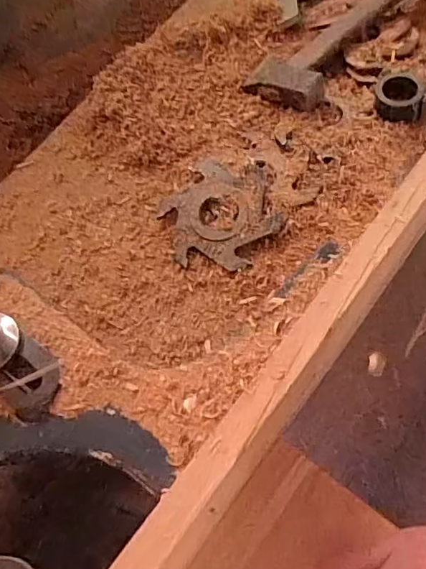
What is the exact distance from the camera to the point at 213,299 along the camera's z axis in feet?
1.450

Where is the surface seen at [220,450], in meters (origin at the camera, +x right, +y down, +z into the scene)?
(0.004, 0.086, 0.266)

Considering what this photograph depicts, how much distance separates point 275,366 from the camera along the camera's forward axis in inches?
11.16

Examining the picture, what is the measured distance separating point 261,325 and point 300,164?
243mm

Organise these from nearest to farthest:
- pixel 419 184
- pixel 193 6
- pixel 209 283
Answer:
pixel 419 184
pixel 209 283
pixel 193 6

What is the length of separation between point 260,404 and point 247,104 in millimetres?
362

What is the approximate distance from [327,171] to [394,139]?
0.262 ft

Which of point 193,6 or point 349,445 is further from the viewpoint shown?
point 193,6

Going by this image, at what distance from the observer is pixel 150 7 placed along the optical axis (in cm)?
128.9

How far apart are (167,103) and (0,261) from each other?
238 millimetres

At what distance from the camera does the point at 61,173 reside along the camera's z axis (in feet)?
1.714

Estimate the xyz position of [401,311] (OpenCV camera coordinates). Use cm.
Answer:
(15.9, 2.3, 41.7)

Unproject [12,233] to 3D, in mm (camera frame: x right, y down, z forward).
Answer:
(-191, -50, 494)

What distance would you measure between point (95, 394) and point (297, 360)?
0.116 m

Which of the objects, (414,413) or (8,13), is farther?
(8,13)

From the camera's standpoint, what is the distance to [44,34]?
3.811ft

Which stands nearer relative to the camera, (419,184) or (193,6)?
(419,184)

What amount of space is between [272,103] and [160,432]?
375mm

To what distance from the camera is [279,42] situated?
57.3cm

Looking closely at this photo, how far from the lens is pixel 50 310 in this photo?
1.046 feet

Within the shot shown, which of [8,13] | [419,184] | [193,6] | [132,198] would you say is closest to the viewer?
[419,184]

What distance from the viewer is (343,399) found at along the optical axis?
0.392 meters

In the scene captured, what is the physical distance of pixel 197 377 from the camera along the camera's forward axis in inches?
11.38
